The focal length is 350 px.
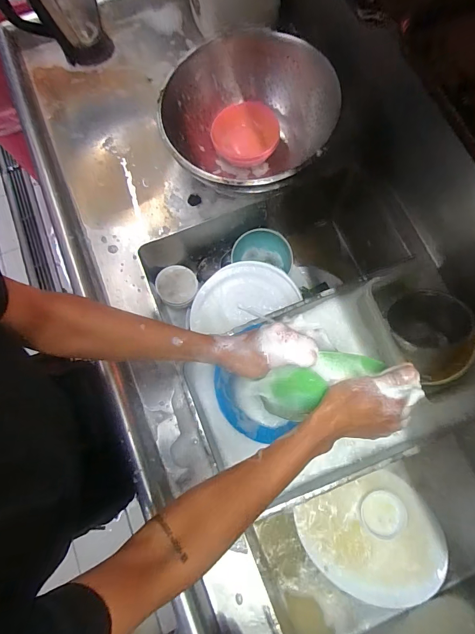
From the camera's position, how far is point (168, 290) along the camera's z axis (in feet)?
2.82

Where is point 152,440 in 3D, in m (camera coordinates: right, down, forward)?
(-0.151, 0.220, 0.616)

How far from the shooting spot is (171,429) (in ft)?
2.05

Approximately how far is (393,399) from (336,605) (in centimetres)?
61.0

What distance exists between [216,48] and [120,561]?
0.86 metres

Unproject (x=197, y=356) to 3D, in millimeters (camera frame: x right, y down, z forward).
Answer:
(-52, 52, 452)

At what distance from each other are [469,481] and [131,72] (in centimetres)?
121.6

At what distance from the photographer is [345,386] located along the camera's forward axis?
16.45 inches

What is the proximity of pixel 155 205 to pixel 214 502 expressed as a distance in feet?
1.97

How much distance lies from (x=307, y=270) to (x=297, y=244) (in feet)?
0.24

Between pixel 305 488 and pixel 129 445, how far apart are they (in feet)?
1.02

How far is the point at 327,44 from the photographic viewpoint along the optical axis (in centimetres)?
82.9

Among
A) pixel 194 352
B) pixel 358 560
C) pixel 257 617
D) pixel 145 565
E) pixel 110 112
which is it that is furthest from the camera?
pixel 110 112

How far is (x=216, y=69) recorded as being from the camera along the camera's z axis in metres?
0.74

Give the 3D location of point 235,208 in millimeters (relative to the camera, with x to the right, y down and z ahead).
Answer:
(-3, -227, 750)

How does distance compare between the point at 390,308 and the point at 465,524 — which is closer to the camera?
the point at 390,308

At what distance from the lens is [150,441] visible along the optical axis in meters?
0.62

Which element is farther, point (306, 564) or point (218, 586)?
point (306, 564)

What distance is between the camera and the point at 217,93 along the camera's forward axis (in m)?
0.76

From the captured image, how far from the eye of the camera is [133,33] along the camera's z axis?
88.9 cm

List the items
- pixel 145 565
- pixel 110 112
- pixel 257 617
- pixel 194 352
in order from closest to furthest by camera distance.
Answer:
pixel 145 565 < pixel 194 352 < pixel 257 617 < pixel 110 112

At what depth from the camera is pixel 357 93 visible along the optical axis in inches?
33.61

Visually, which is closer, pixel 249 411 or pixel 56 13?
pixel 249 411
